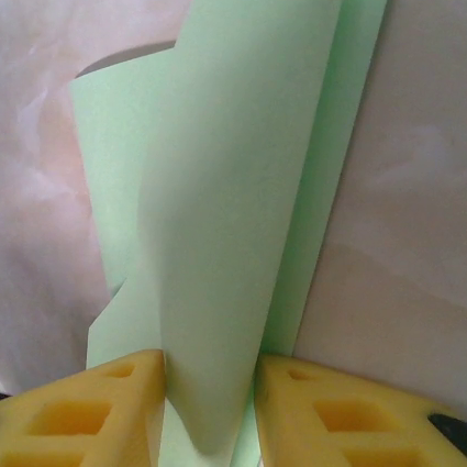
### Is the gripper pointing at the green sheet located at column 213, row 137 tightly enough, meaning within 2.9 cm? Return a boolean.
false

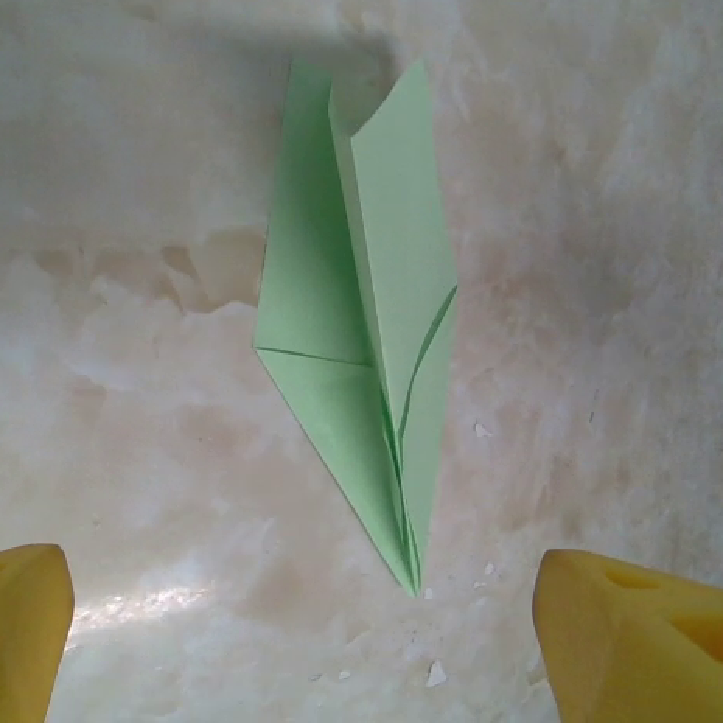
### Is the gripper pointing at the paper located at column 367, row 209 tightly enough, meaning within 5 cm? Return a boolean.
true

